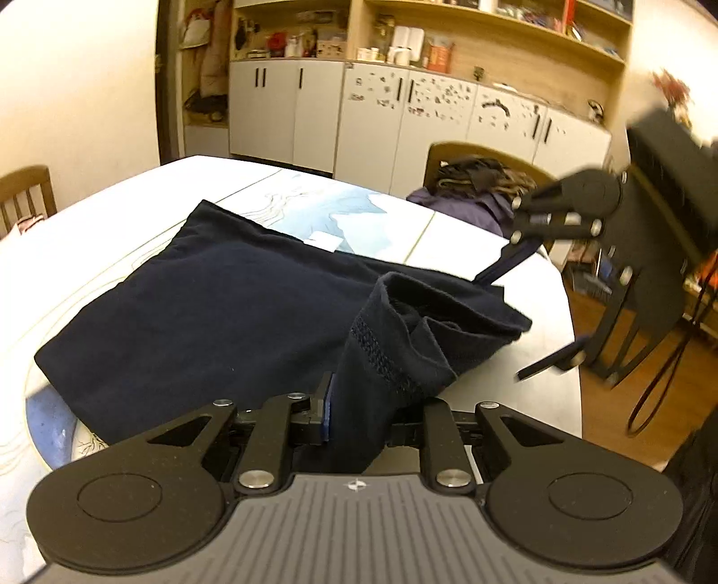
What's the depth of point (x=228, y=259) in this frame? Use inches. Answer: 11.7 in
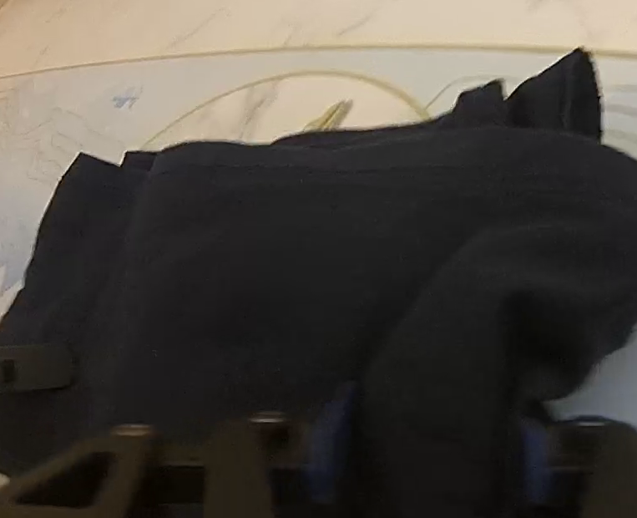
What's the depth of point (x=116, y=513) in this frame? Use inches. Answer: 2.8 in
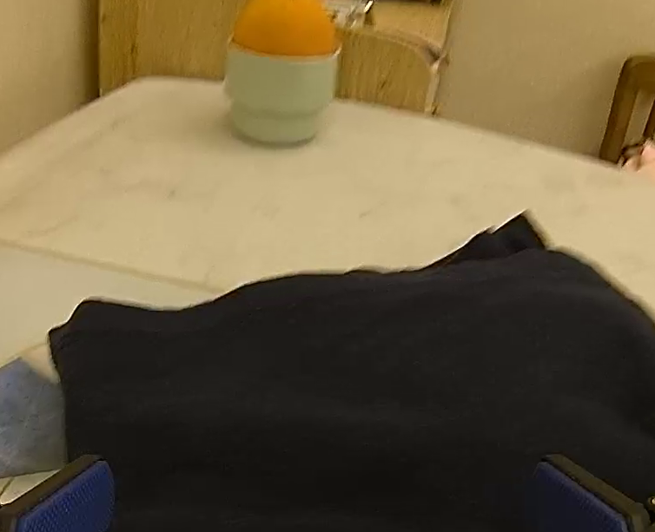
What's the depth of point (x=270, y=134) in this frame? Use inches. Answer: 19.3 in
